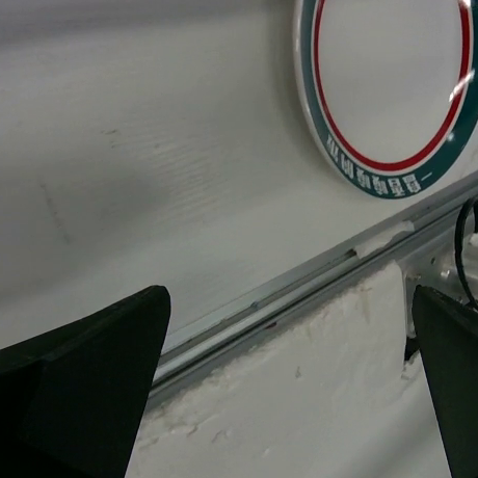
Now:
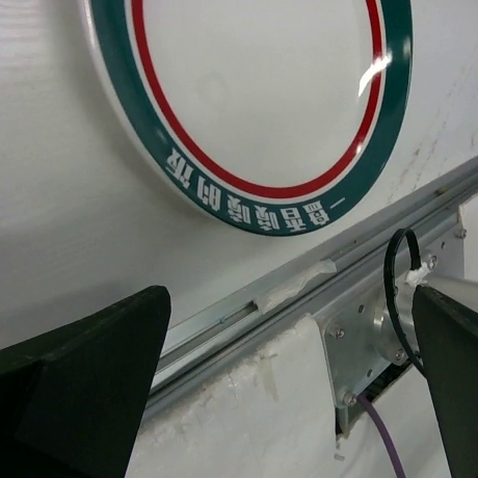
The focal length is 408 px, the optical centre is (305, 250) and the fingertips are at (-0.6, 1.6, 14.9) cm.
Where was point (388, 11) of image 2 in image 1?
out of view
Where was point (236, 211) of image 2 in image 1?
[362, 179]
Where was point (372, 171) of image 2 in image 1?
[453, 153]
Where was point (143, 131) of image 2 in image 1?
[317, 123]
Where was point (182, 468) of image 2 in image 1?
[307, 359]
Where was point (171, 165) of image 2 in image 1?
[329, 146]
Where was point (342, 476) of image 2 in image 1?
[404, 390]
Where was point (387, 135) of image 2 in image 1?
[465, 128]
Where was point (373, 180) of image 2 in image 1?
[454, 159]
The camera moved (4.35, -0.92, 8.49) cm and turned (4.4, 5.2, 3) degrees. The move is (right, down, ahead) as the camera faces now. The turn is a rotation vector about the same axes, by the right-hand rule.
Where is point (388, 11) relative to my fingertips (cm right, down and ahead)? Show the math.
In image 1: out of view, so can't triangulate
Depth: about 25.0 cm
Right of the camera: about 5.1 cm
Down from the camera: about -14.8 cm
From the fingertips = (right, down, depth) - fingertips = (5.1, -14.8, 25.0) - (-0.6, 1.6, 14.9) = (5.7, -16.4, 10.1) cm
Is that point where the fingertips would close? no
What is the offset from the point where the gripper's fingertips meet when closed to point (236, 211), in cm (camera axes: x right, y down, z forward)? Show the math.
In image 1: (362, 179)
Lens distortion: small
Corrected for the turn = (362, 179) rotated by (-4.4, -5.2, -3) degrees = (321, 210)
Shift in x = 321 - 236 = 85 px
Pixels from centre = 321 - 305 = 16 px
Depth = (focal length * move right - pixels from centre * move ahead) / shift = (408 * 4.35 - 16 * 8.49) / 85 = (1774.8 - 135.84) / 85 = 1638.96 / 85 = 19.3 cm
Right of the camera = (x - centre x) * depth / focal length = (236 - 305) * 19.3 / 408 = -3.3 cm
Down from the camera = (y - centre y) * depth / focal length = (211 - 250) * 19.3 / 408 = -1.8 cm
From the fingertips = (right, down, depth) - fingertips = (-3.3, -1.8, 19.3) - (-0.6, 1.6, 14.9) = (-2.7, -3.4, 4.4) cm
Is that point where the fingertips would close? no
